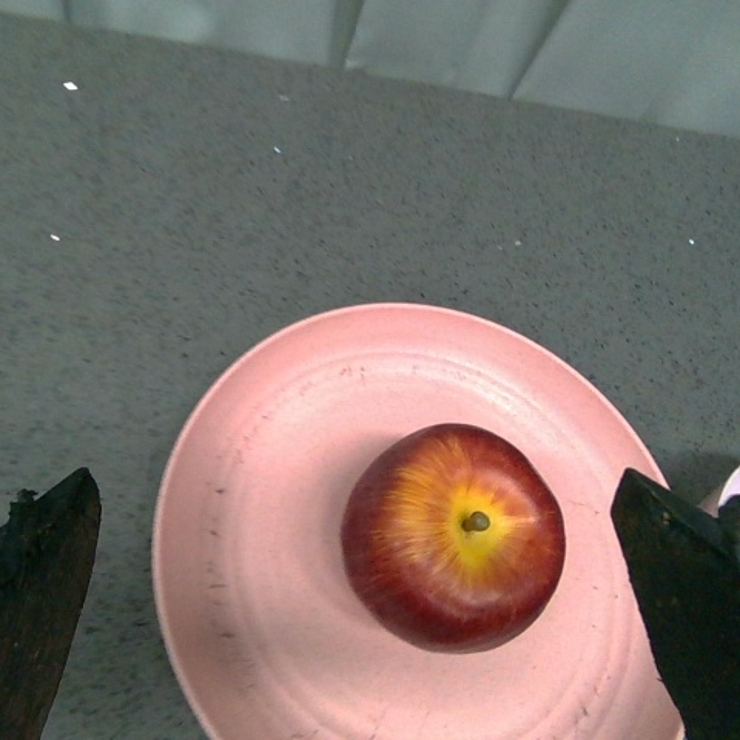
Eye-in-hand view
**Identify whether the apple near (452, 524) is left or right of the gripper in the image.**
Right.

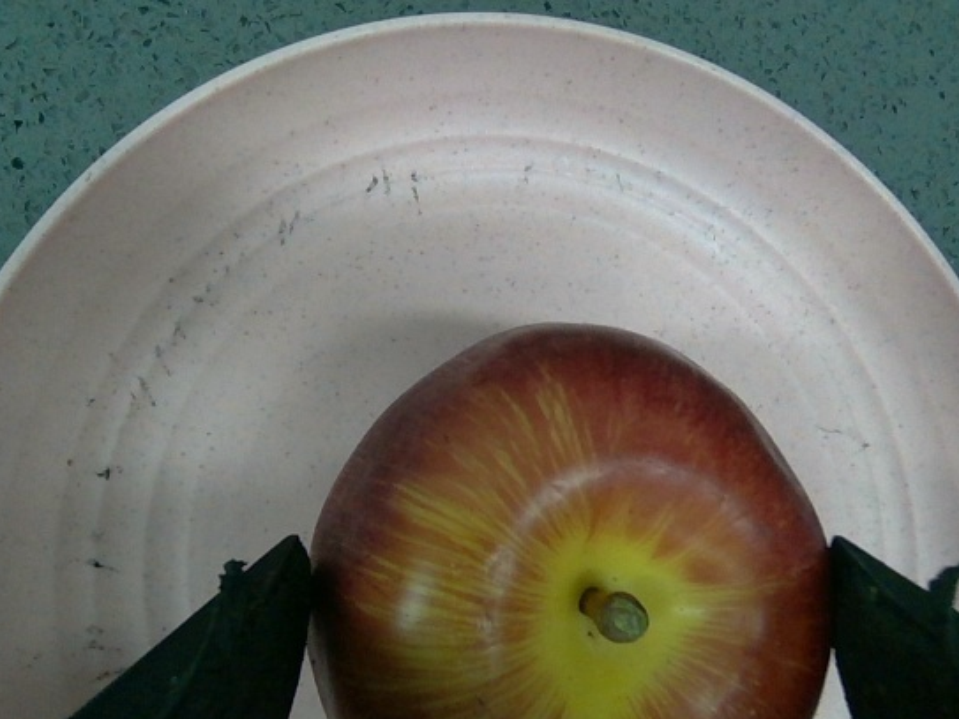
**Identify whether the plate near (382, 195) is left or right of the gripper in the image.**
Left.

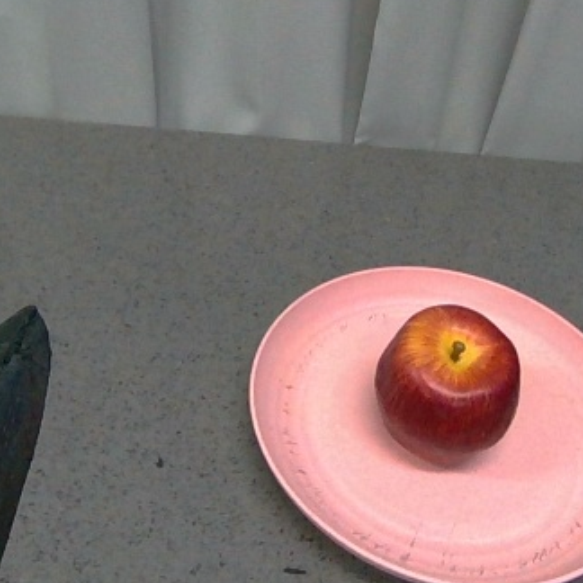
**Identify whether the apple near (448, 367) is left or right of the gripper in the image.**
Right.

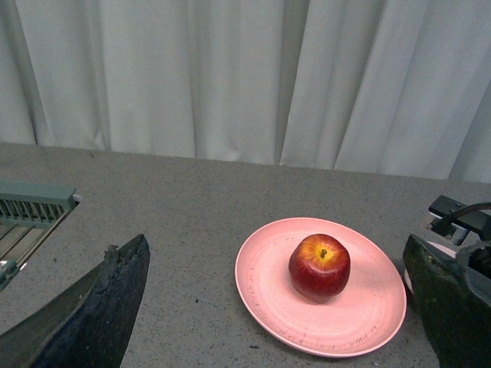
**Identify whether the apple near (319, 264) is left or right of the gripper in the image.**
Right.

